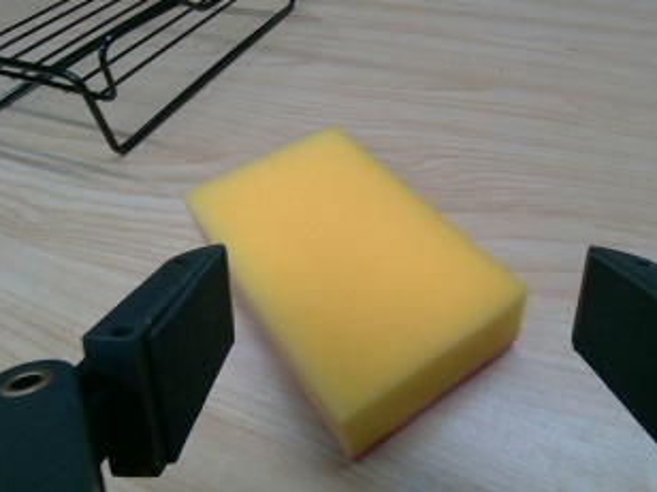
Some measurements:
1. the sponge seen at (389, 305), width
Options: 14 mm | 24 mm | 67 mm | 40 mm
67 mm
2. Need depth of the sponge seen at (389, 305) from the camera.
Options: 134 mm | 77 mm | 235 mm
134 mm
